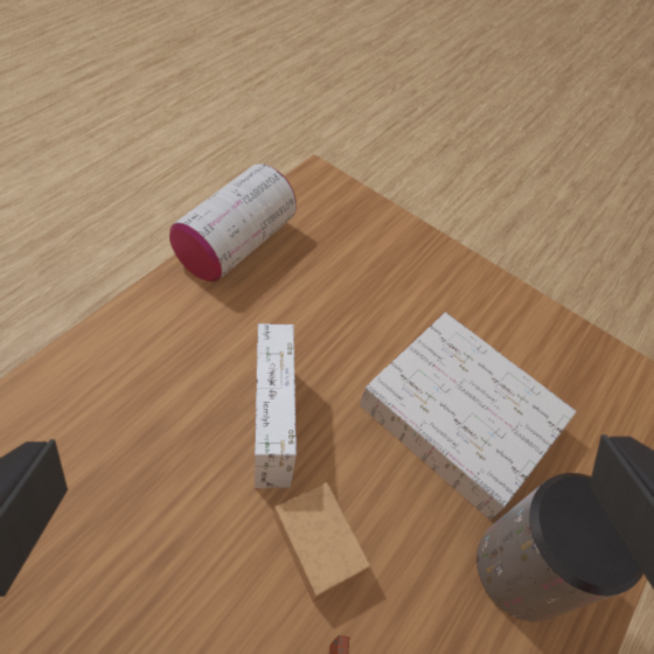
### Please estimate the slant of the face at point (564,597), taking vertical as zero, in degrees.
0

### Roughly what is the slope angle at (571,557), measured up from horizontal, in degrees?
0

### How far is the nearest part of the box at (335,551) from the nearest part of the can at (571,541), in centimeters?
8.6

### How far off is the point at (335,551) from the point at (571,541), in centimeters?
15.7

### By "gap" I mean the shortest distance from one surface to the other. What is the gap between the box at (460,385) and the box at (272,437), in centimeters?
6.1

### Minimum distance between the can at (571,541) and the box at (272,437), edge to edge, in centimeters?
15.2

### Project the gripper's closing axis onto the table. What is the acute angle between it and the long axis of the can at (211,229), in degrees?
53

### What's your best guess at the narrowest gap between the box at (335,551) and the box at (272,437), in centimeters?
1.5

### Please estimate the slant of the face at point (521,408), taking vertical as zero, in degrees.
90

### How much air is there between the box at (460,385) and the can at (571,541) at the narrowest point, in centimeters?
0.4

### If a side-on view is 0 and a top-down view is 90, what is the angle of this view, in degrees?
55

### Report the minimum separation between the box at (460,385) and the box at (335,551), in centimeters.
8.0

